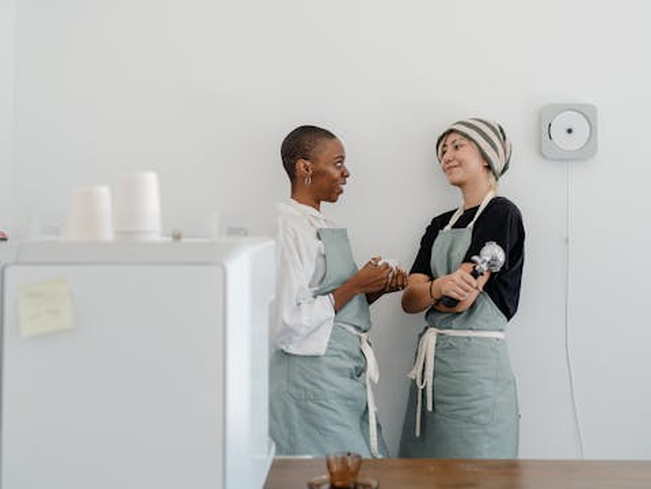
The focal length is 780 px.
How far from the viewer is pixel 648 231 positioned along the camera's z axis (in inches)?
106

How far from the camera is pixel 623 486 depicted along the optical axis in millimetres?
1341

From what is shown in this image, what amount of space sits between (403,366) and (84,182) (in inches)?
51.7

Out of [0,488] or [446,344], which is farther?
[446,344]

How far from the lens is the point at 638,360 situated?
2.71 meters

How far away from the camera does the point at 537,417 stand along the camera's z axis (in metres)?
2.73

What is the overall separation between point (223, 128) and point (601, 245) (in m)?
1.39

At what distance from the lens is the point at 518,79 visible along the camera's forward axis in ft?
8.89

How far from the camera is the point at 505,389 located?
240 cm

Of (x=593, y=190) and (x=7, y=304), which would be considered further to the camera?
(x=593, y=190)

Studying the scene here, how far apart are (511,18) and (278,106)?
87cm

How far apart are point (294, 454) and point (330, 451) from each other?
0.11 meters

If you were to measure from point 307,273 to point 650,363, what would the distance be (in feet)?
4.19

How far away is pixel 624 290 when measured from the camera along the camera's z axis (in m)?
2.71

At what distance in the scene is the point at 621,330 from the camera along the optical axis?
2708 millimetres

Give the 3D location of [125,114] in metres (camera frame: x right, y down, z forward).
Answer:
(-0.71, -0.46, 2.78)

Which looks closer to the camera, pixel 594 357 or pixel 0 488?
pixel 0 488

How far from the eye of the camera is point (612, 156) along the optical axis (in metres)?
2.70

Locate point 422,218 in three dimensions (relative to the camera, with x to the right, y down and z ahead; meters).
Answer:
(0.34, -0.09, 2.74)

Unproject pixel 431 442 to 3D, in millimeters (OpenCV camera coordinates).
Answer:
(336, 621, 2449)

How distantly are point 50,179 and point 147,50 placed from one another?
0.57 meters
